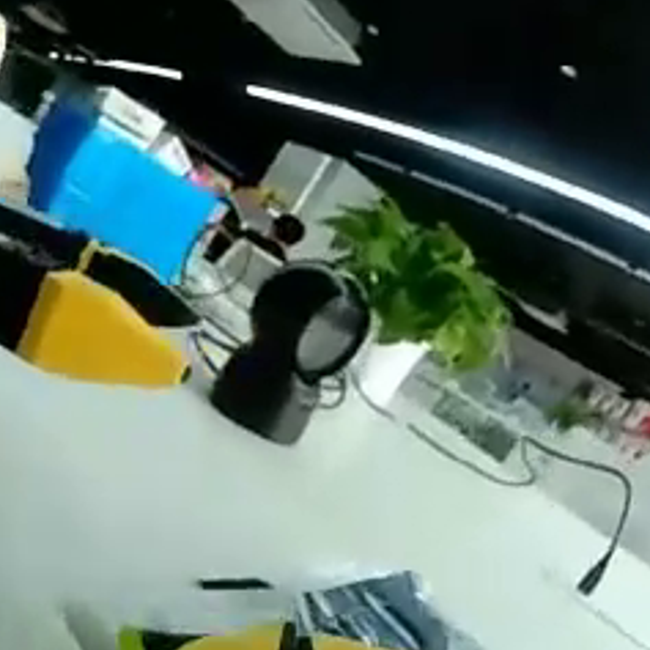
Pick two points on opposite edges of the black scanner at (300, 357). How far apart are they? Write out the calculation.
True span ≈ 7.3 cm
Edges: (251, 327), (330, 376)
Span in the image = √((330 − 251)² + (376 − 327)²) = 93 px
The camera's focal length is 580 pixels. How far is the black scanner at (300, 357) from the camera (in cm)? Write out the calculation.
Distance = focal length × true span ÷ span in the image = 580 × 7.3 ÷ 93 = 45.5 cm
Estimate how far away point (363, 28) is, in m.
3.776
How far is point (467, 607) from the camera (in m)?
0.325
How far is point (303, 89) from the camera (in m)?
5.016
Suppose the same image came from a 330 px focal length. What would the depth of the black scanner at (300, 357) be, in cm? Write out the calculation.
Distance = focal length × true span ÷ span in the image = 330 × 7.3 ÷ 93 = 25.9 cm
